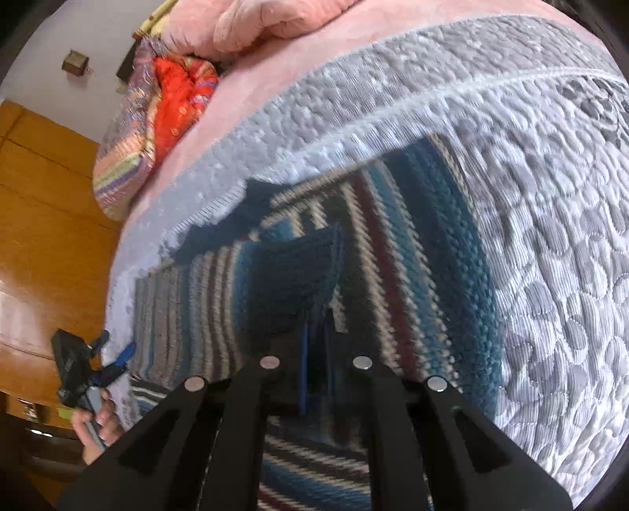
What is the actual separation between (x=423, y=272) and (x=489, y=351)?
0.050 meters

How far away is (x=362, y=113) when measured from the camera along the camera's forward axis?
0.618 feet

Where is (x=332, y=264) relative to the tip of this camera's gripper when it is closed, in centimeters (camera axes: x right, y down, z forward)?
(0.9, -3.3, 0.9)

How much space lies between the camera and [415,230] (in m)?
0.115

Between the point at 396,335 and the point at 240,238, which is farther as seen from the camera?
the point at 240,238

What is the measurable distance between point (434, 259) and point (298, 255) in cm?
8.2

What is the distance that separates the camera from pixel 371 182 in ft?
0.459

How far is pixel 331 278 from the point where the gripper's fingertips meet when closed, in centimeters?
2.7

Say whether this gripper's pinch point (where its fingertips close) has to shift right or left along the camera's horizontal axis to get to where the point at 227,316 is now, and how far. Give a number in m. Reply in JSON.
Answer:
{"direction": "left", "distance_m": 0.071}

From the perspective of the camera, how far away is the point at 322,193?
164mm

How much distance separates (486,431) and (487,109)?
0.198m

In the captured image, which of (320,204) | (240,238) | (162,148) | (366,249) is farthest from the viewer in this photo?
(162,148)

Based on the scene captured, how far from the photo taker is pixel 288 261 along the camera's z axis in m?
0.155

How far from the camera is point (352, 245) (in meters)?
0.138

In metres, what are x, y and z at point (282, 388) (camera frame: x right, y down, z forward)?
(-0.011, 0.042, 0.069)

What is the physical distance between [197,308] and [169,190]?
1.254 ft

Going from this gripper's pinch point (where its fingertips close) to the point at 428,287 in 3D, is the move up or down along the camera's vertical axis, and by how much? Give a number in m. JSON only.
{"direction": "up", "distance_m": 0.023}

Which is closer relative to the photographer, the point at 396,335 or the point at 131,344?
the point at 396,335

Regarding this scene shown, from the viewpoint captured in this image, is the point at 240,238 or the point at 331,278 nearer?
the point at 331,278

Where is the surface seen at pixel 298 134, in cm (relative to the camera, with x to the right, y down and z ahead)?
(-1.8, -13.1, 23.3)

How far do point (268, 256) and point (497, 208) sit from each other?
154mm

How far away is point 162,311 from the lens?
0.259m

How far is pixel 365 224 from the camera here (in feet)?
0.444

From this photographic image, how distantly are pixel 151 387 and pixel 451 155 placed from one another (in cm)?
45.0

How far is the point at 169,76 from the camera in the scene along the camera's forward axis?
47.2cm

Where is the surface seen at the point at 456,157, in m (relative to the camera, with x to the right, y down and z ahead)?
(0.082, -0.058, 0.115)

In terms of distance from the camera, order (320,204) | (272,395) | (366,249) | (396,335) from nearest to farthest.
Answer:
(272,395) → (396,335) → (366,249) → (320,204)
